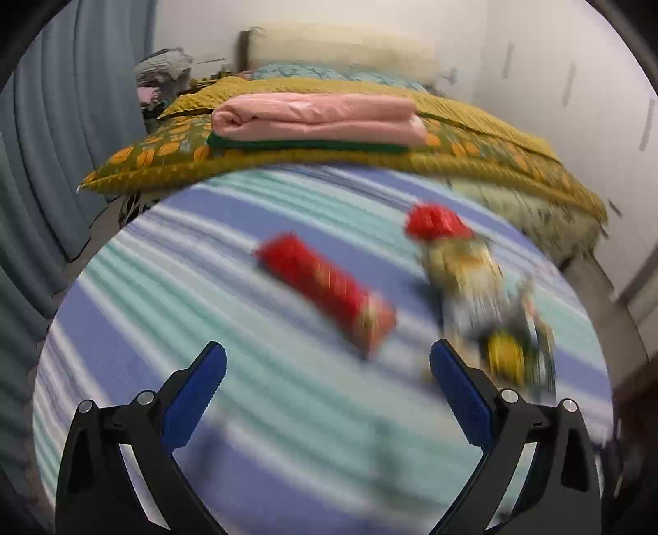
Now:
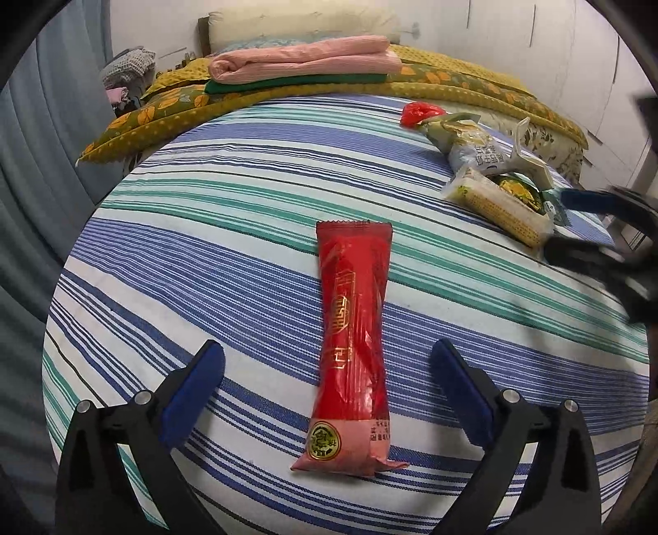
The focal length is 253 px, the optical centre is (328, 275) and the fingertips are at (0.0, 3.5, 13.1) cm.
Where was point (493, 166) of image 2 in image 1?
[486, 323]
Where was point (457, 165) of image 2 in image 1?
[448, 314]
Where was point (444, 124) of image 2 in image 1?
[447, 256]
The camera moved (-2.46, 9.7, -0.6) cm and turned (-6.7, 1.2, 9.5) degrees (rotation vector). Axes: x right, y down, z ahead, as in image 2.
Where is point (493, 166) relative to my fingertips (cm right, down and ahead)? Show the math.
In image 1: (486, 323)
Lens distortion: too large to triangulate
Depth ≈ 18.5 cm
Right of the camera ≈ 15.6 cm
Down from the camera ≈ -10.3 cm
From the fingertips = (right, down, depth) − fingertips = (15.6, -10.3, 18.5) − (0.0, 3.5, 13.1) = (15.6, -13.8, 5.4) cm
Between the fingers? no
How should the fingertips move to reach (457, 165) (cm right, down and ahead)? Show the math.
In image 1: (448, 314)
Lens distortion: too large to triangulate
Depth ≈ 19.4 cm
Right of the camera ≈ 11.8 cm
Down from the camera ≈ -10.1 cm
From the fingertips = (right, down, depth) − fingertips = (11.8, -10.1, 19.4) − (0.0, 3.5, 13.1) = (11.8, -13.6, 6.3) cm
Between the fingers? no
